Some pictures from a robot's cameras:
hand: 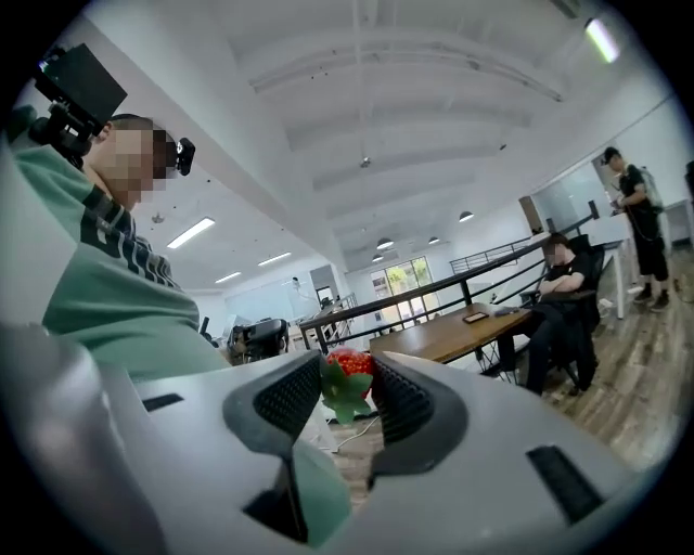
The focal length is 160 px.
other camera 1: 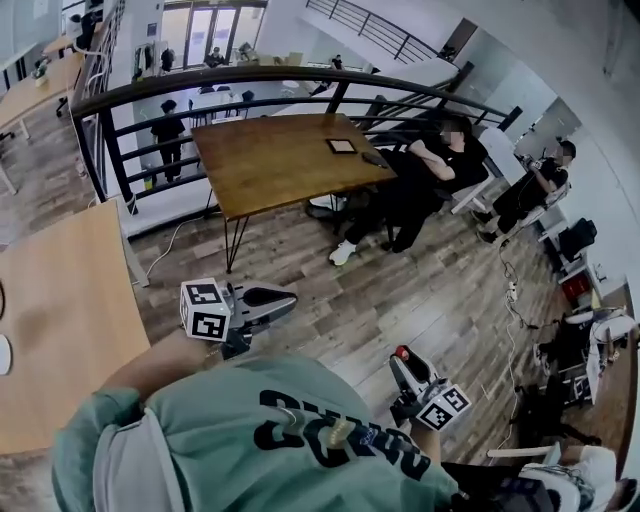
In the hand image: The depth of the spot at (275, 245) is 6.16 meters.
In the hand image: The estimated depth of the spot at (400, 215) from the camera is 6.10 meters.
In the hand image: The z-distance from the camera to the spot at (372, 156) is 2.96 meters.
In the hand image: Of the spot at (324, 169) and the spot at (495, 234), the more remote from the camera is the spot at (495, 234).
